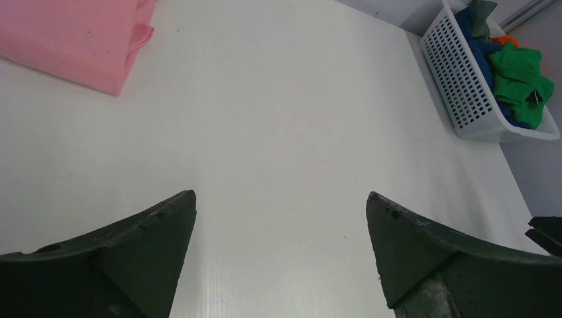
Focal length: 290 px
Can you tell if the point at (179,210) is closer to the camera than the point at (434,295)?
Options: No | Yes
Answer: No
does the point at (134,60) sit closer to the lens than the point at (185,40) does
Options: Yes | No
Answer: Yes
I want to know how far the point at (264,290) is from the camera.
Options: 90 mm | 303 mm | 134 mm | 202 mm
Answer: 303 mm
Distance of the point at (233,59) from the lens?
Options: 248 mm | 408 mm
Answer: 408 mm
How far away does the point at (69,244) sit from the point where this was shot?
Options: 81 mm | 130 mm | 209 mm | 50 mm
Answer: 81 mm
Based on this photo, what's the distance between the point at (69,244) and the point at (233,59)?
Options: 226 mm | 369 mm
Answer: 369 mm
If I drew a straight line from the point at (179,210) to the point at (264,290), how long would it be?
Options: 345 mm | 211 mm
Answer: 211 mm
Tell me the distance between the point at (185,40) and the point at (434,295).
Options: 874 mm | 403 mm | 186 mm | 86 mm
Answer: 403 mm
